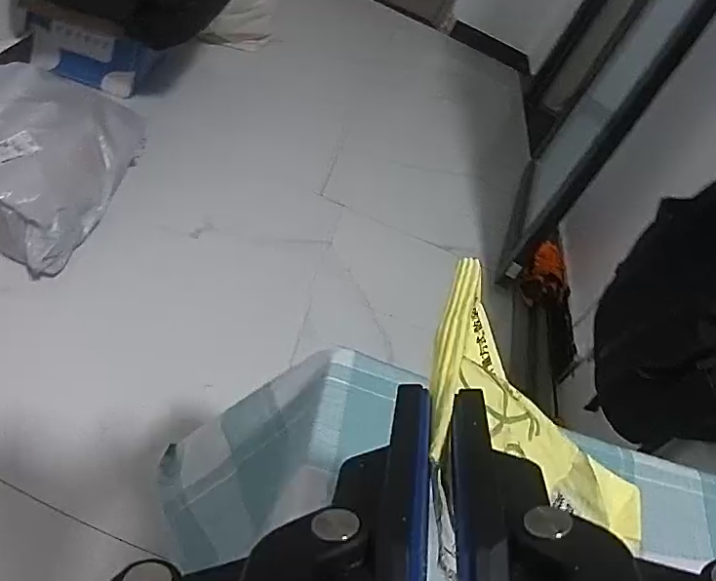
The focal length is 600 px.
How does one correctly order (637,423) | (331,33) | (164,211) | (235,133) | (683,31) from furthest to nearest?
(331,33)
(235,133)
(164,211)
(683,31)
(637,423)

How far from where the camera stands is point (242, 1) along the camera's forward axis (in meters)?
1.260

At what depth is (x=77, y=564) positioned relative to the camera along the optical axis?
0.557 m

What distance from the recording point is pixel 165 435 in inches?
28.03

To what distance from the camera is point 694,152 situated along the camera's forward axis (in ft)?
2.873

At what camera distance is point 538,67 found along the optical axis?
211.3 centimetres

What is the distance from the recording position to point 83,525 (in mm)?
590

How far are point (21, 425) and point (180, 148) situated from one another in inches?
24.76

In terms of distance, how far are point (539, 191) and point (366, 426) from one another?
108.1 cm

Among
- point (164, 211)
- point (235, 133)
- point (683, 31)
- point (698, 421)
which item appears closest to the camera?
point (698, 421)

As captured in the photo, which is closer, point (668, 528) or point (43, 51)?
point (668, 528)

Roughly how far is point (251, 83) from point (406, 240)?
1.808 ft

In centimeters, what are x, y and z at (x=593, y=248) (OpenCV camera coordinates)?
(46.0, -8.1, 111.3)

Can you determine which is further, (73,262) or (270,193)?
(270,193)

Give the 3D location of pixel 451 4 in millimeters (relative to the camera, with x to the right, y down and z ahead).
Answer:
(343, -1120, 2144)

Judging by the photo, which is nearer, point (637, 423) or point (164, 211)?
point (637, 423)

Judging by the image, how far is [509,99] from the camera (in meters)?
1.975

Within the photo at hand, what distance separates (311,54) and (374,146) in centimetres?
42.1

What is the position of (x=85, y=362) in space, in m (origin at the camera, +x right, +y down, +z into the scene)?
(-0.358, 0.096, 0.726)

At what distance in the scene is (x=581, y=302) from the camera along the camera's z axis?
106.8 cm

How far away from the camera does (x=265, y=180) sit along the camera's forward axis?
1124 mm

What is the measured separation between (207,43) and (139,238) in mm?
728

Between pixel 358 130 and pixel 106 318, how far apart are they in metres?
0.819
